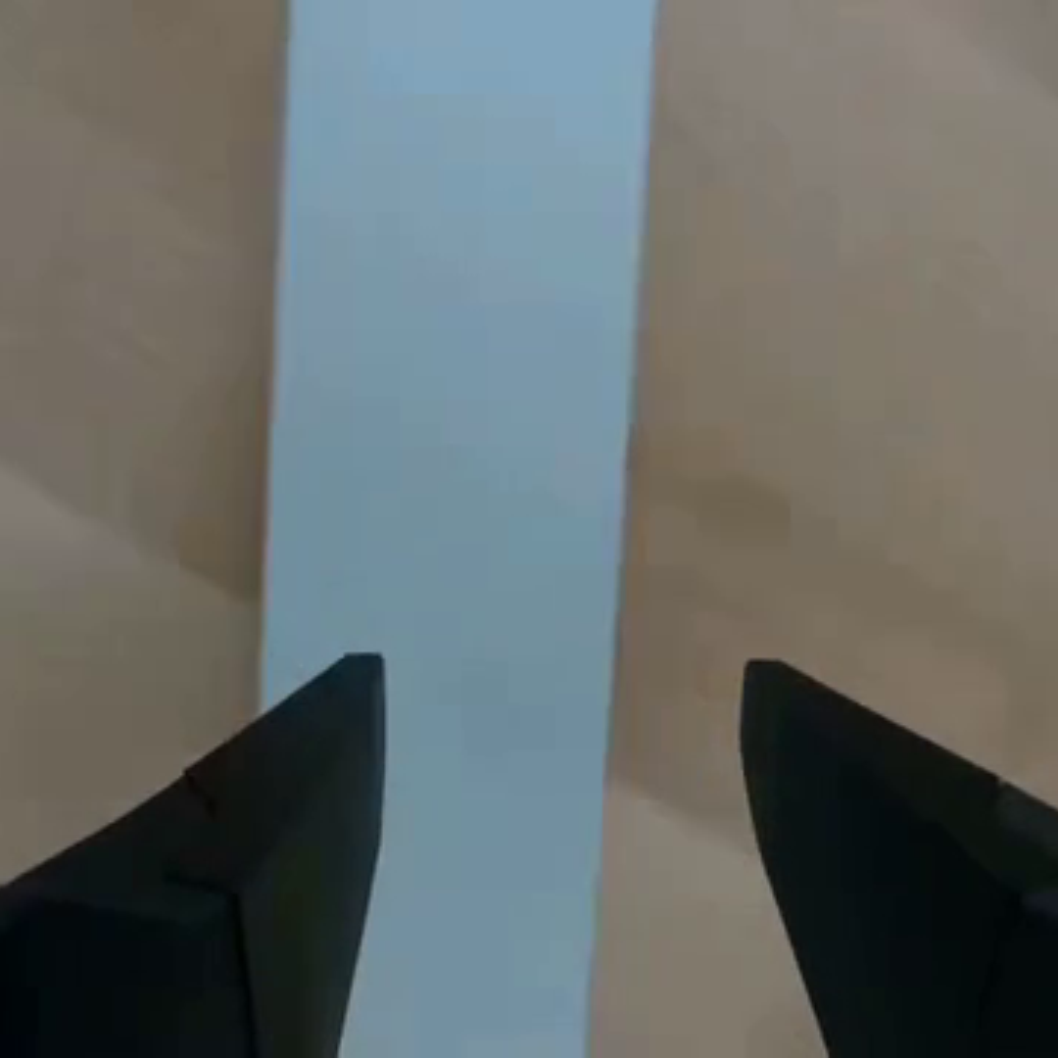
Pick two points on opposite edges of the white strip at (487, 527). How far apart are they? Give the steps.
True size ≈ 5.1 cm
Edge pixels: (271, 518), (617, 534)
Size in the image = √((617 - 271)² + (534 - 518)²) = 346 px
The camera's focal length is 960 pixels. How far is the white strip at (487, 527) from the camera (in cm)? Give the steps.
Distance = focal length × true size / size in the image = 960 × 5.1 / 346 = 14.2 cm
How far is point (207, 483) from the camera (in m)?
0.14
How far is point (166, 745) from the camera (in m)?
0.15
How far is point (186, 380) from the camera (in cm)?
14.3
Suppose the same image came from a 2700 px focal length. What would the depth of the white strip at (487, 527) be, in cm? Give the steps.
Distance = focal length × true size / size in the image = 2700 × 5.1 / 346 = 39.8 cm
